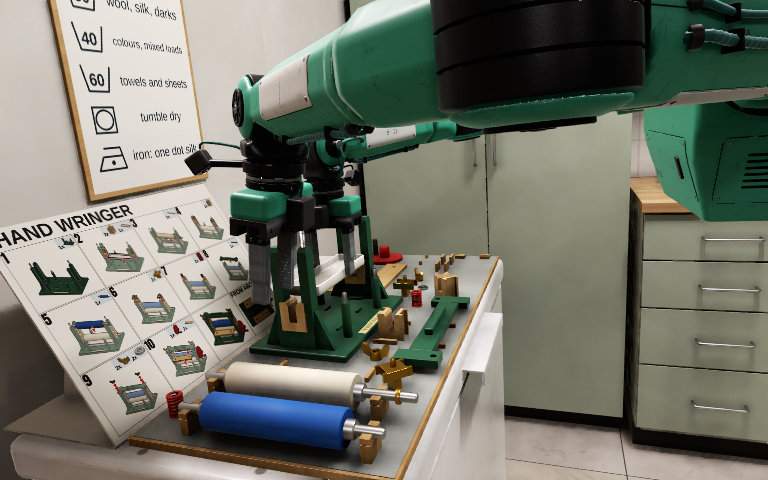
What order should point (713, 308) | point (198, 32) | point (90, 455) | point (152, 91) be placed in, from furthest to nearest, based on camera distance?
point (713, 308) > point (198, 32) > point (152, 91) > point (90, 455)

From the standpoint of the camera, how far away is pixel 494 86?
233mm

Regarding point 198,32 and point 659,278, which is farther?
point 659,278

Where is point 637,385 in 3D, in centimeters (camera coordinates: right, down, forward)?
(86.5, 49.6, 178.6)

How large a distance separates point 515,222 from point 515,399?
2.305 ft

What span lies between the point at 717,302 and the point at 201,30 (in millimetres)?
1656

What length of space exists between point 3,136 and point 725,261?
1820 mm

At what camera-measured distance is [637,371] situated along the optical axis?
1779mm

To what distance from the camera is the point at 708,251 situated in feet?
5.26

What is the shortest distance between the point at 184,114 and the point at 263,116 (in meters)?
0.69

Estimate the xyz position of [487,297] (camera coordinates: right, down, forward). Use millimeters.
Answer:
(210, 117, 1062)

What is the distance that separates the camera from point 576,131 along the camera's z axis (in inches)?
68.35

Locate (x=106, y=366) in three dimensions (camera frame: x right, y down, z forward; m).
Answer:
(-0.351, 0.160, 0.662)

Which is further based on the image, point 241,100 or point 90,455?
point 90,455

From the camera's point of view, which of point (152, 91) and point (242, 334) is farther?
point (152, 91)

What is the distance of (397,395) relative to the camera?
0.61 metres

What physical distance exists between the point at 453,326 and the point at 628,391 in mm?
1485

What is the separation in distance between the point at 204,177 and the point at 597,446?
164.1 cm

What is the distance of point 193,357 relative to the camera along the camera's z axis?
778 mm

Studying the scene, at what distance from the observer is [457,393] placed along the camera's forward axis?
76.3 cm

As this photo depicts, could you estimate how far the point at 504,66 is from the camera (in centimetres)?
22.9

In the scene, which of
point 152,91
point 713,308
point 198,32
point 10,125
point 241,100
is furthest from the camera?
point 713,308

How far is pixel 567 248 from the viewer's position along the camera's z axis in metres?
1.83
